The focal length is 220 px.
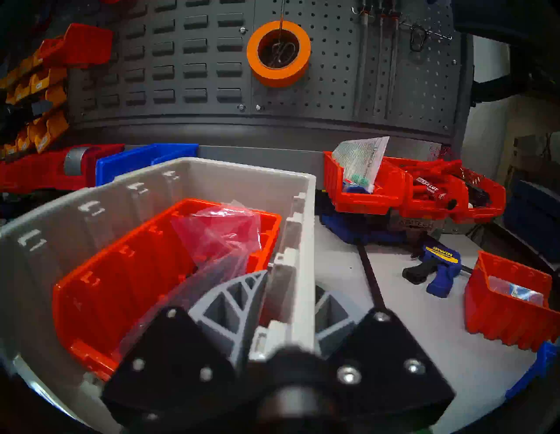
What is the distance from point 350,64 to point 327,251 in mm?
373

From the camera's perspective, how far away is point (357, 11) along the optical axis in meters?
0.34

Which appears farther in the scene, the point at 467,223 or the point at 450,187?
the point at 467,223

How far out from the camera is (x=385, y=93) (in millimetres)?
401

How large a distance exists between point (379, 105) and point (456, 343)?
0.43 meters

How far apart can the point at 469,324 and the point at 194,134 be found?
605mm

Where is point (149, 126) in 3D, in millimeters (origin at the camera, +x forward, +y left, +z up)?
(478, 308, 214)

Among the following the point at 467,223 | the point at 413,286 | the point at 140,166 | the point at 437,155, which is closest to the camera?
the point at 413,286

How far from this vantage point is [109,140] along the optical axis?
1.664 feet

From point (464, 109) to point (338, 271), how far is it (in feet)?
1.55

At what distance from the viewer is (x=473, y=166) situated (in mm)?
571

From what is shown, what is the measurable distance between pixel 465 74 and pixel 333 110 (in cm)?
32.6

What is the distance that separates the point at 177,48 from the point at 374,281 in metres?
0.57

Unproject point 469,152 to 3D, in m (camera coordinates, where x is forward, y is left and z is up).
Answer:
(0.554, -0.592, 0.191)

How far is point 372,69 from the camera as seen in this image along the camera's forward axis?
38.6 cm

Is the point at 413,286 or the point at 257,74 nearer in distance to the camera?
the point at 413,286

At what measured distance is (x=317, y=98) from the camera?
1.382 ft

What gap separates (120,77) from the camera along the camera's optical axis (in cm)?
41.0

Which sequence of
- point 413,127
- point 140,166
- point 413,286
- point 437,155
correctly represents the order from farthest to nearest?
point 437,155
point 413,127
point 140,166
point 413,286

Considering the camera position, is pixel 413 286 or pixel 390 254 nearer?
pixel 413 286

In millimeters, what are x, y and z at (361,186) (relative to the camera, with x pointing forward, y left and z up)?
(320, -130, 45)

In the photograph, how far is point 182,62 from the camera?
399 mm

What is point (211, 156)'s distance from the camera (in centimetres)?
44.6
